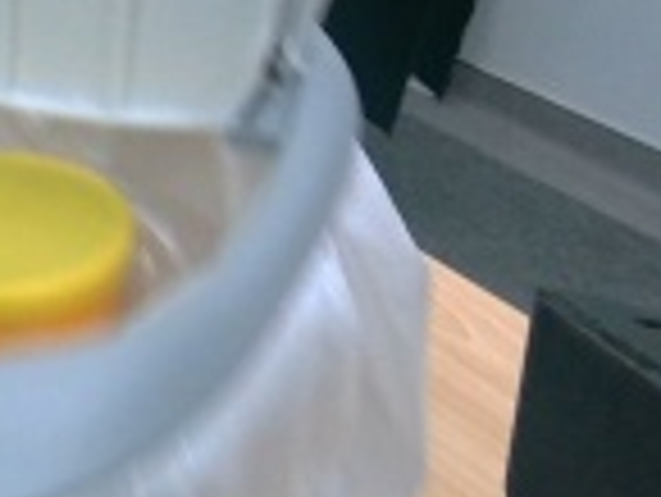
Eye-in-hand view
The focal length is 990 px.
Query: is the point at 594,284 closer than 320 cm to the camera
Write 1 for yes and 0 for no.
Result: 1
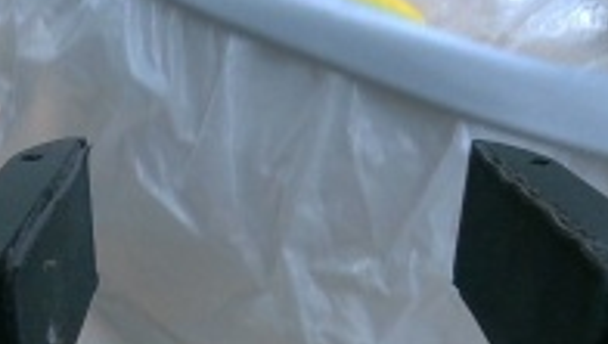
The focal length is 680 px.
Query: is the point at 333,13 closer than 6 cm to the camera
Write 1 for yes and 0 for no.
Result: 0
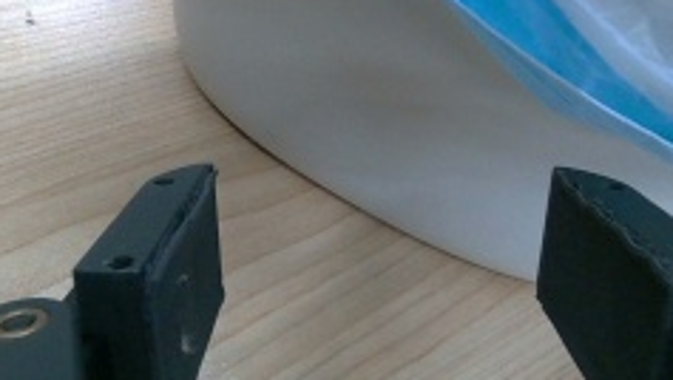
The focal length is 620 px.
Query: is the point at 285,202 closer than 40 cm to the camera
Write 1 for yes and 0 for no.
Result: 1
